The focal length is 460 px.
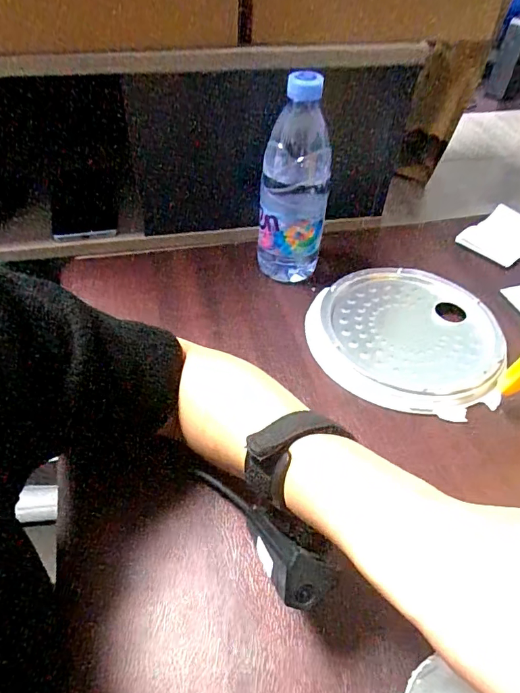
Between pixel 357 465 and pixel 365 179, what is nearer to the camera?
pixel 357 465

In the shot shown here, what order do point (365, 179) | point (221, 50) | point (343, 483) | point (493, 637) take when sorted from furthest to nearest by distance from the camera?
point (365, 179), point (221, 50), point (343, 483), point (493, 637)

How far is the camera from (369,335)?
47.6 centimetres

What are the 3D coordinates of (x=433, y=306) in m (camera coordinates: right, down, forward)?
(0.186, -0.042, 0.511)

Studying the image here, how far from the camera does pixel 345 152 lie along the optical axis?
717 millimetres

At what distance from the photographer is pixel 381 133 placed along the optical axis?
0.695 m

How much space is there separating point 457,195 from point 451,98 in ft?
0.713

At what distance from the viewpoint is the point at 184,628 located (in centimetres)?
28.5

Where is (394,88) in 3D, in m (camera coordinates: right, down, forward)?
(0.162, -0.307, 0.598)

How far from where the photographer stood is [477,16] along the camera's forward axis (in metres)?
0.598

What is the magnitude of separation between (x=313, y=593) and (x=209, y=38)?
0.525 m

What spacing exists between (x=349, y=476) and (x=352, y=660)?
152mm

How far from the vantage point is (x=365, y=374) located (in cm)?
43.4

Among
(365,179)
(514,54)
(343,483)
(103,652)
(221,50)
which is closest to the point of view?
(343,483)

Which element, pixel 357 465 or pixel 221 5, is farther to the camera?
pixel 221 5

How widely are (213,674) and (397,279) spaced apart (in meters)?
0.423

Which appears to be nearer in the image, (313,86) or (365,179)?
(313,86)

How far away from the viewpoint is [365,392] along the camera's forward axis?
1.426 feet

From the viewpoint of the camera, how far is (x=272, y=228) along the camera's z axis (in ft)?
1.654

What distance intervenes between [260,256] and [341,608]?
1.222 feet

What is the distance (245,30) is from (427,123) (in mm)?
317

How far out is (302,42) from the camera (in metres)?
0.463

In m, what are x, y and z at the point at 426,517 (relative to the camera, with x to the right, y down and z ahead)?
(0.068, 0.070, 0.186)
